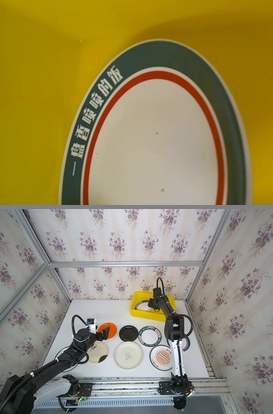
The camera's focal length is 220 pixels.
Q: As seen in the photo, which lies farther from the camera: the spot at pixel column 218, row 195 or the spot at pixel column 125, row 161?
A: The spot at pixel column 125, row 161.
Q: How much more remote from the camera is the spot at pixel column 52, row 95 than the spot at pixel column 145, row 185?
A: Approximately 2.4in.
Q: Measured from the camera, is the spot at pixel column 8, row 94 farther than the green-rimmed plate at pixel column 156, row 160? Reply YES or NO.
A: YES.
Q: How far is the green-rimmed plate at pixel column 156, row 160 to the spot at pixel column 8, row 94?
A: Approximately 4.6in.
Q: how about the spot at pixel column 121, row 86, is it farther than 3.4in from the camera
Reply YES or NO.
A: YES.
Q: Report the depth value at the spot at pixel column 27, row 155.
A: Approximately 8.1in.
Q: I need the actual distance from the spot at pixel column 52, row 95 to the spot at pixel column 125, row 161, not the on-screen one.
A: Approximately 3.5in.
